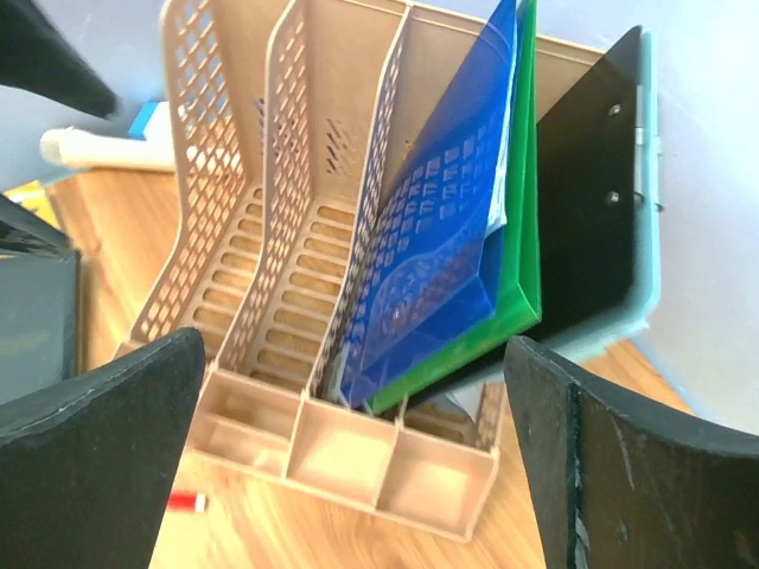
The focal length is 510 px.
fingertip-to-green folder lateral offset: 2.7 inches to the right
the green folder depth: 8.6 inches
